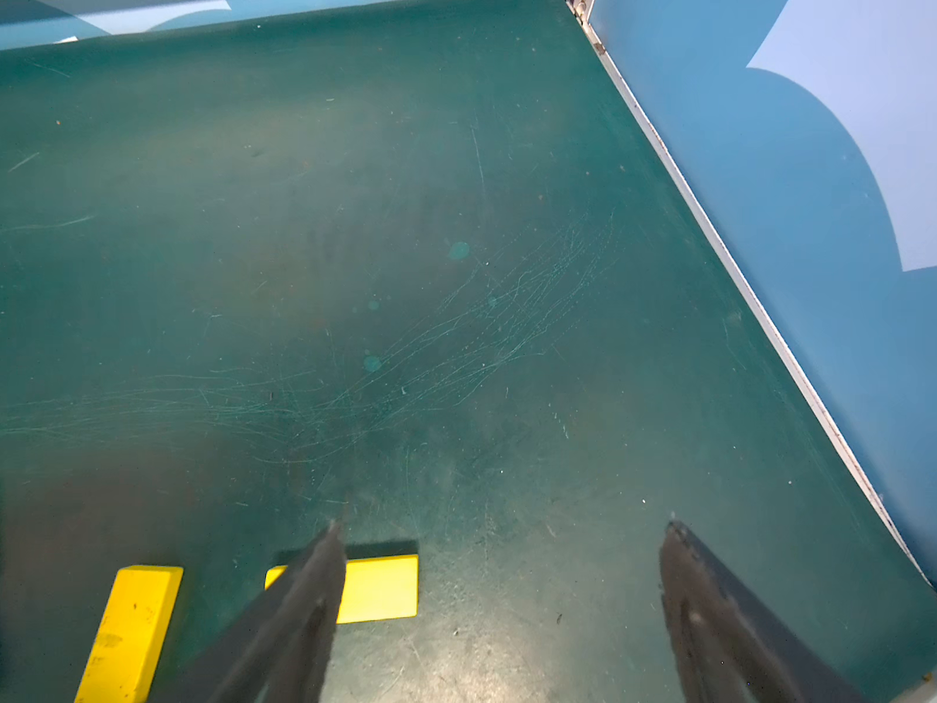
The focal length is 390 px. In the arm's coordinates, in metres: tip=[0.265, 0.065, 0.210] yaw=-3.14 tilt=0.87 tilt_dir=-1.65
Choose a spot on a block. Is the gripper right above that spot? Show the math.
Block: pixel (117, 677)
Spot straight below the gripper: (467, 531)
Gap right in the image ≈ -0.196 m
Gap up in the image ≈ -0.072 m
Image right, in the arm's axes = (cos(yaw), sin(yaw)) = (cos(-3.14), sin(-3.14)) = (-1.000, -0.002)
Image up, in the arm's axes = (-sin(yaw), cos(yaw)) = (0.002, -1.000)
Move = gap right * image right + gap up * image up = -0.196 * (-1.000, -0.002) + (-0.072) * (0.002, -1.000) = (0.196, 0.072) m
Goal = tip + move = (0.265, 0.065) + (0.196, 0.072) = (0.461, 0.137) m
Distance to move = sqrt(0.196^2 + 0.072^2) = 0.209 m
Lined up (within 0.02 m)? 0.209 >= 0.02, so no
